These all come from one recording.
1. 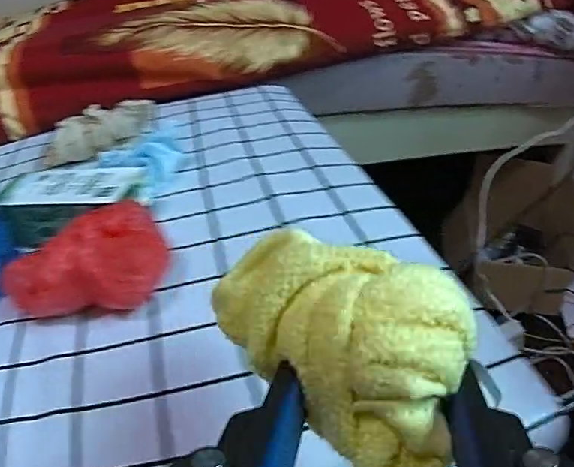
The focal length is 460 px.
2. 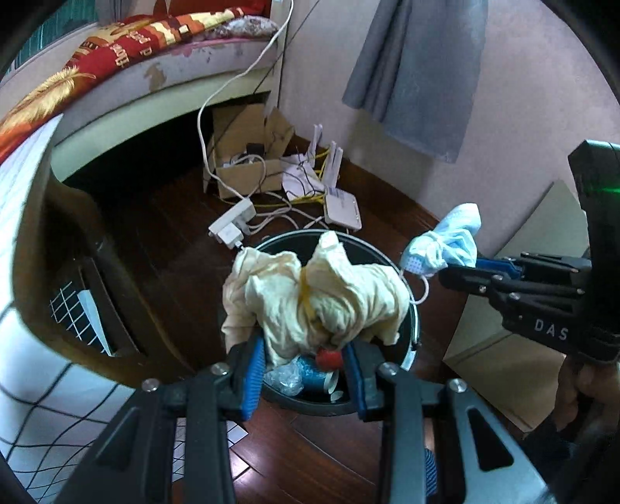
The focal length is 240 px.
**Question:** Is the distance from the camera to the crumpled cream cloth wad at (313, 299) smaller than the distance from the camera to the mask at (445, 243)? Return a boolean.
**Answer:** True

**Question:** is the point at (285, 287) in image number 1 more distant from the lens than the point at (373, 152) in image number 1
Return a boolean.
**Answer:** False

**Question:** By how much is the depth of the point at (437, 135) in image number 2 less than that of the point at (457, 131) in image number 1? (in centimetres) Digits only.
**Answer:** 42.6

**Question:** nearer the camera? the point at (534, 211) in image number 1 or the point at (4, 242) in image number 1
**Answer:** point at (4, 242) in image number 1

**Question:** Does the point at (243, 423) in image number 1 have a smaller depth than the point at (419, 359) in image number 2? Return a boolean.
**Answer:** True

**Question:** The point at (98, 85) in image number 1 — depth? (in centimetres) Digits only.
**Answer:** 55.2

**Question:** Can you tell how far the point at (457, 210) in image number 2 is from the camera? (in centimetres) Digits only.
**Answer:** 14.5

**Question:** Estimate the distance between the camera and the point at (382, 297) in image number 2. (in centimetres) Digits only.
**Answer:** 9.6

